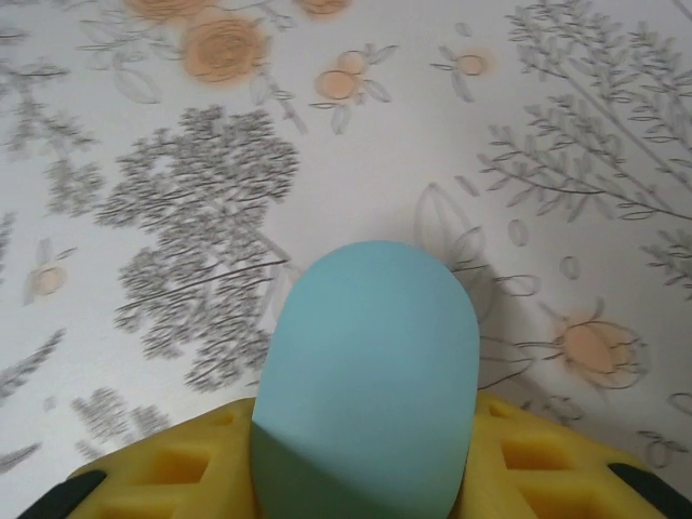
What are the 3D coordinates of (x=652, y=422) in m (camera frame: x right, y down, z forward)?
(0.069, 0.037, 0.095)

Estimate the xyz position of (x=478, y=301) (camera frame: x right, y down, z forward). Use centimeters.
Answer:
(3.3, 1.1, 10.7)

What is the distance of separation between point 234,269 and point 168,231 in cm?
2.4

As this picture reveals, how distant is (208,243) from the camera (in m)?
0.118

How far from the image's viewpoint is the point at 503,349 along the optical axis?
0.103 metres

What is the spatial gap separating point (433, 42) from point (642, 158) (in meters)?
0.072

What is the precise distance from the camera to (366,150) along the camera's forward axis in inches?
4.88

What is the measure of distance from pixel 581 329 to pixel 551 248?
0.071ft

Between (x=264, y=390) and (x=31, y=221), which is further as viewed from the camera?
(x=31, y=221)

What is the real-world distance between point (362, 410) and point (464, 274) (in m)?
0.050

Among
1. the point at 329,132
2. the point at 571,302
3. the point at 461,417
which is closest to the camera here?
the point at 461,417

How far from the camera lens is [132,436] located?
103 millimetres

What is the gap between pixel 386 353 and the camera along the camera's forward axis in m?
0.078

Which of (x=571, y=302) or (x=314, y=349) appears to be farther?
(x=571, y=302)

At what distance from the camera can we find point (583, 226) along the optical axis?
0.112m

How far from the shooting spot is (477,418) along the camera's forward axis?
3.09 inches

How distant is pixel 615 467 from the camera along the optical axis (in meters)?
0.061

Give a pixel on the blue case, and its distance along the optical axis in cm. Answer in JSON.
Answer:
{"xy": [368, 369], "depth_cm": 7.7}
